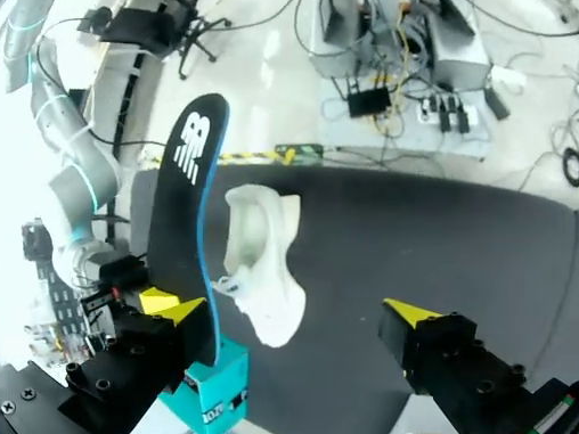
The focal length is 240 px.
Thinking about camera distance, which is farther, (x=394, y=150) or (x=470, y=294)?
(x=394, y=150)

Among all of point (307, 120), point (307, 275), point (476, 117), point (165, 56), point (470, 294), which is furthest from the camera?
point (165, 56)

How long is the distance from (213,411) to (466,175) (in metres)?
1.215

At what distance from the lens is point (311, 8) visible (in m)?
1.184

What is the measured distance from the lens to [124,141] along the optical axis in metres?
2.437

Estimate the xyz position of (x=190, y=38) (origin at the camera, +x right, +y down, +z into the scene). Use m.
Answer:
(-0.857, -1.514, 1.505)

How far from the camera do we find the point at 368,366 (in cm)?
35.5

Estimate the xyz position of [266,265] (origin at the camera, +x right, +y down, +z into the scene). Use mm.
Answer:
(-33, 70, 337)

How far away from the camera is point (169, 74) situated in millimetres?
1942

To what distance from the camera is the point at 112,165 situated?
0.319m

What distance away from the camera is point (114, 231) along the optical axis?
2.531m

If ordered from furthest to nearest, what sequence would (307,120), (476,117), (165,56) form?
(165,56)
(307,120)
(476,117)

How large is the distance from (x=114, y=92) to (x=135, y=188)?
2.703 metres

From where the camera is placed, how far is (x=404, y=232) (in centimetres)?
33.2

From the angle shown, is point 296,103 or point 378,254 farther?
point 296,103

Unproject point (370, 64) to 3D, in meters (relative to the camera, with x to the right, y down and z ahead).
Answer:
(0.354, -0.673, 0.863)

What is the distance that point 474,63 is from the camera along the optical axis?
21.24 inches

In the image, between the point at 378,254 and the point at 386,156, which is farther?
the point at 386,156

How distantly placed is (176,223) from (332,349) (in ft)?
1.169

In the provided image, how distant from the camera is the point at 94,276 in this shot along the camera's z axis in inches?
8.07

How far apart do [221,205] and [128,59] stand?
3326 millimetres

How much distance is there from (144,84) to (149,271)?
311.5 cm

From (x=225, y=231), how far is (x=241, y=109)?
1.220 m
